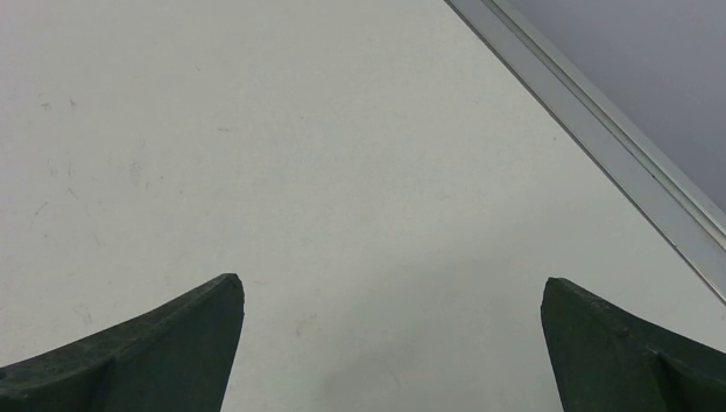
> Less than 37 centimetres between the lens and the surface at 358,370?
Yep
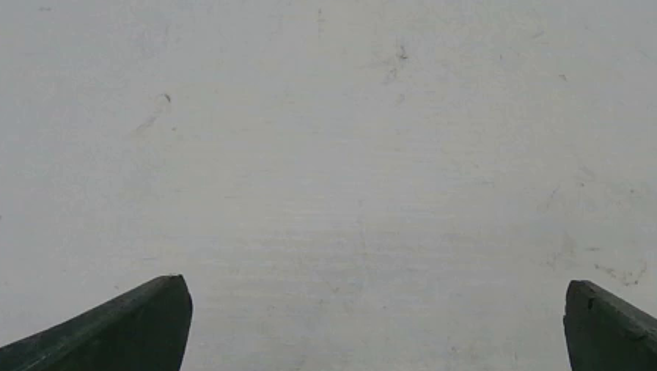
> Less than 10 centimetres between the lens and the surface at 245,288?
Nope
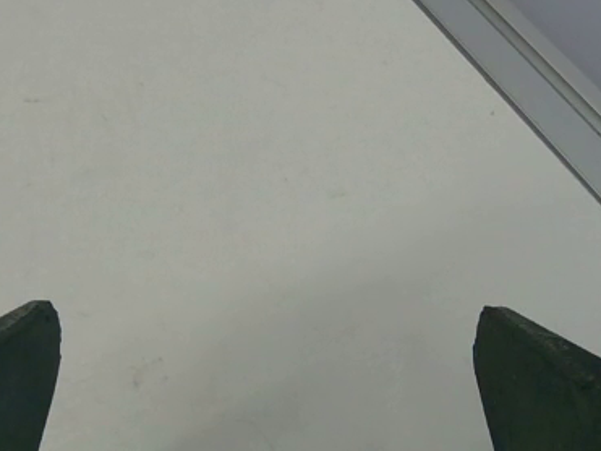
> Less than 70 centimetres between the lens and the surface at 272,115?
Yep
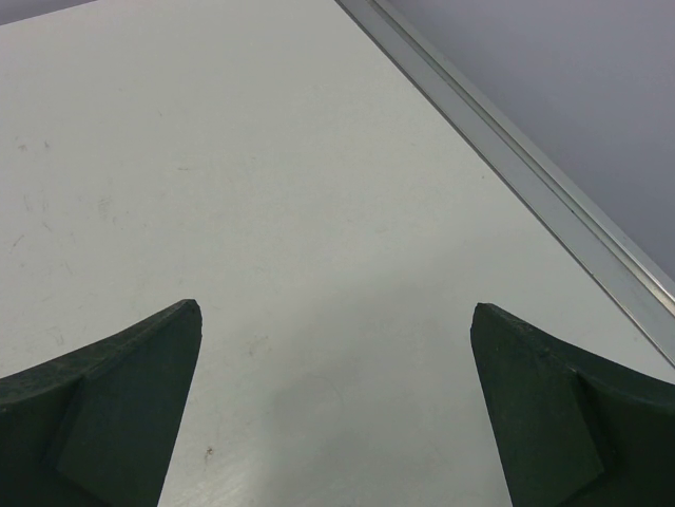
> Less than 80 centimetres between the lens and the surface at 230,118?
Yep
